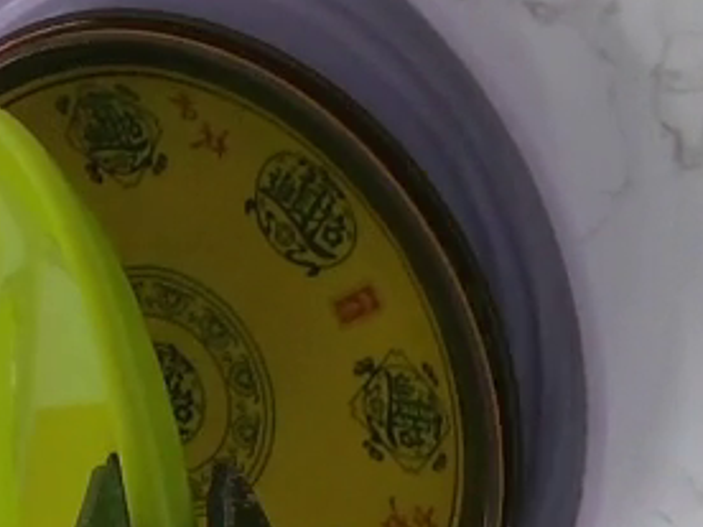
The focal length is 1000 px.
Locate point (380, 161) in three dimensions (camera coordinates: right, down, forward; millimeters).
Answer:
(4, -17, 169)

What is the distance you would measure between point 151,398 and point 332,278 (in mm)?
66

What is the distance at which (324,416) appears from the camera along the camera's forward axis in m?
0.18

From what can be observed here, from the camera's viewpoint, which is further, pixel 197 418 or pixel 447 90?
pixel 197 418

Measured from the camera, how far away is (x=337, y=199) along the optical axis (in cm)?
17.5

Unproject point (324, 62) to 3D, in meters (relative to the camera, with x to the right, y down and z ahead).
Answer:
(-0.005, -0.034, 0.176)

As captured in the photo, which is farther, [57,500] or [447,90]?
[57,500]

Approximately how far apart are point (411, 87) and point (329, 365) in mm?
50

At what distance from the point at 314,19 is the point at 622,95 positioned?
53 mm

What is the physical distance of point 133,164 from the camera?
0.19 m

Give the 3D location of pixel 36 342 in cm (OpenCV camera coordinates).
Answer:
(-6.0, 1.5, 18.6)

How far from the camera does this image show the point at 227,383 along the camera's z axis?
18.9cm

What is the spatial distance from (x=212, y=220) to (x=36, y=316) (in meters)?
0.04

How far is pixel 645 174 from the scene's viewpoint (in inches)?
7.02

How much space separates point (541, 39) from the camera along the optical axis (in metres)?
0.18

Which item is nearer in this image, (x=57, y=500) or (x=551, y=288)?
(x=551, y=288)

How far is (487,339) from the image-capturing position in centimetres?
16.9

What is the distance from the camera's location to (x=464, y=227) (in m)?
0.17

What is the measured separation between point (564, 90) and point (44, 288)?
0.323ft

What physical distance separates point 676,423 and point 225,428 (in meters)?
0.08

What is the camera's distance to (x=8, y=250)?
18.3 cm
